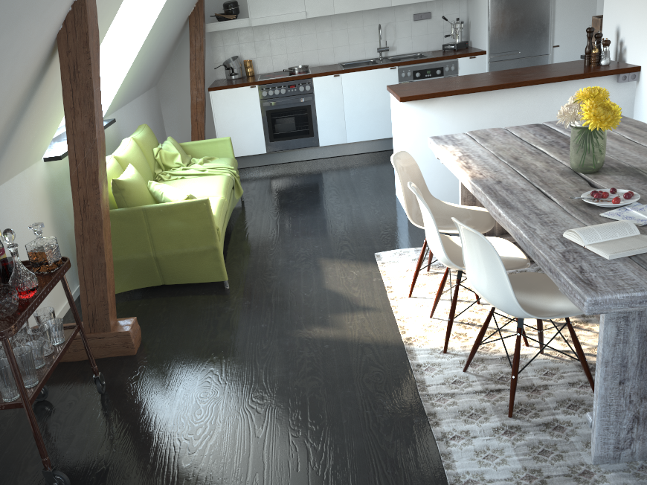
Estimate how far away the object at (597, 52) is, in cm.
486.8
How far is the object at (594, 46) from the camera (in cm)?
492.6
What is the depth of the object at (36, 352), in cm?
275.4
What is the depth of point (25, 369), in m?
2.561
